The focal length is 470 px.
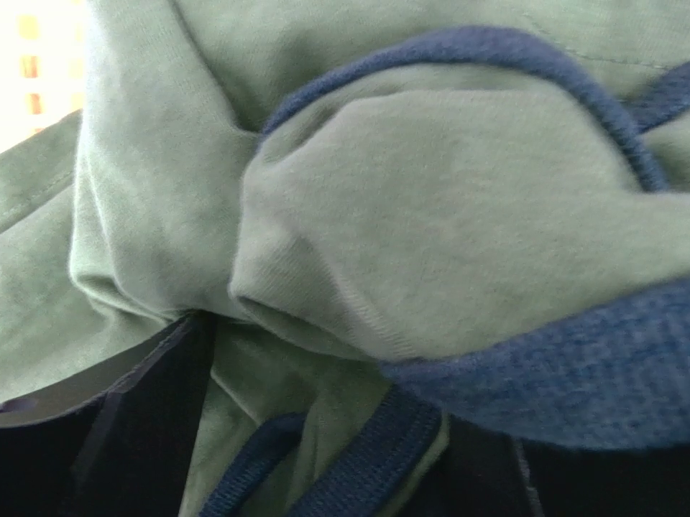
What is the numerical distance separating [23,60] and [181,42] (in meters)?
0.199

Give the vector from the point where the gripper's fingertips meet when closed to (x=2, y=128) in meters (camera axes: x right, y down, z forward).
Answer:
(-0.188, -0.095, 0.107)

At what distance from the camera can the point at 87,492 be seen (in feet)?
0.218

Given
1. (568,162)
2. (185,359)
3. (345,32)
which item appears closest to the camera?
(568,162)

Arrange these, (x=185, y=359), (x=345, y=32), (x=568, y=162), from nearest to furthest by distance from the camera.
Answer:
(x=568, y=162)
(x=345, y=32)
(x=185, y=359)

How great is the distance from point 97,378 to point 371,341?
5.5cm

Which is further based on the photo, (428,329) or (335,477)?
(335,477)

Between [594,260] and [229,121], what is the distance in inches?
2.89

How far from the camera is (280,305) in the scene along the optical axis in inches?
3.19

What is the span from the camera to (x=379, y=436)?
98mm

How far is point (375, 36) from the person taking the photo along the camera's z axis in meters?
0.090

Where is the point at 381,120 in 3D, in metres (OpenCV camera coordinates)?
(0.005, -0.020, 0.070)

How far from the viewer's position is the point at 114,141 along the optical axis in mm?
106

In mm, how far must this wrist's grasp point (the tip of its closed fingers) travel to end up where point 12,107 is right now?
227

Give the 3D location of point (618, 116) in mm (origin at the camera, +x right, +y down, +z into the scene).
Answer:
(39, -20, 69)

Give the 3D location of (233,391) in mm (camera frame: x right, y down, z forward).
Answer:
(-30, 36, 125)

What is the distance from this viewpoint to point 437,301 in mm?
63

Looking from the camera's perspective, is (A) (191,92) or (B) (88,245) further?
(B) (88,245)

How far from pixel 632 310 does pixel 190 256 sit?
0.283 feet

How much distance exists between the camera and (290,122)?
8.8 centimetres

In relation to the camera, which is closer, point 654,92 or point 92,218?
point 654,92

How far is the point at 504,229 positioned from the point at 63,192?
12.7 centimetres

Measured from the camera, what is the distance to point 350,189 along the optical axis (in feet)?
0.229

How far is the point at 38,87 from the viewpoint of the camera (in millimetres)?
237

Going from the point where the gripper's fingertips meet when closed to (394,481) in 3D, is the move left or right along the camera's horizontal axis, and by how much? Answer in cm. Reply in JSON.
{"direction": "right", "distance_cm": 1.9}

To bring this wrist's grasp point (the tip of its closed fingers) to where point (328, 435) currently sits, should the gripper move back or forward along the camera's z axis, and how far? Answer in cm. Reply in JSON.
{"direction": "back", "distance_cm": 3.8}

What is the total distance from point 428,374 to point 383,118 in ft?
0.122
